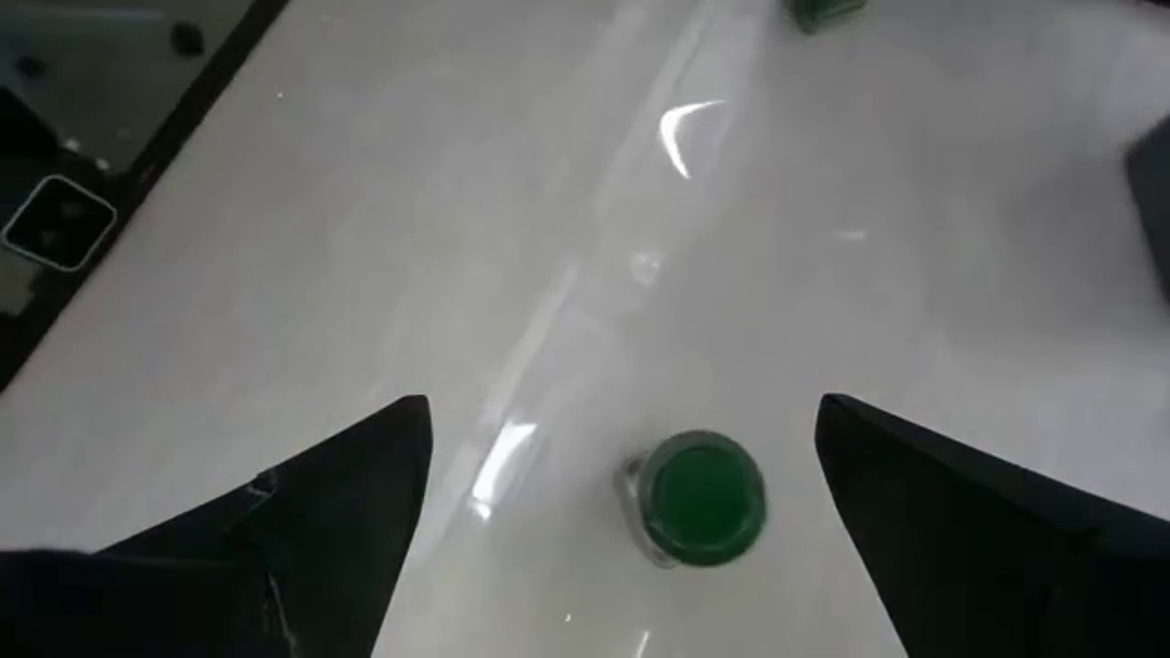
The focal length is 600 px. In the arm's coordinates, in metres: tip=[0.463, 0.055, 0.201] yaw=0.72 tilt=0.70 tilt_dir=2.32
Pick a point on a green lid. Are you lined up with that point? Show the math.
Green lid: at (704, 498)
Where the gripper would land, going straight down: (612, 499)
Gap right in the picture: about 0.028 m
Gap up in the picture: about -0.006 m
Picture right, in the arm's axes = (cos(yaw), sin(yaw)) = (cos(0.72), sin(0.72)) = (0.752, 0.659)
Picture up, in the arm's axes = (-sin(yaw), cos(yaw)) = (-0.659, 0.752)
Move = gap right * picture right + gap up * picture up = 0.028 * (0.752, 0.659) + (-0.006) * (-0.659, 0.752) = (0.025, 0.014) m
Goal = tip + move = (0.463, 0.055) + (0.025, 0.014) = (0.488, 0.069) m
Length of the move = sqrt(0.025^2 + 0.014^2) = 0.029 m
Lined up (within 0.02 m)? 0.029 >= 0.02, so no
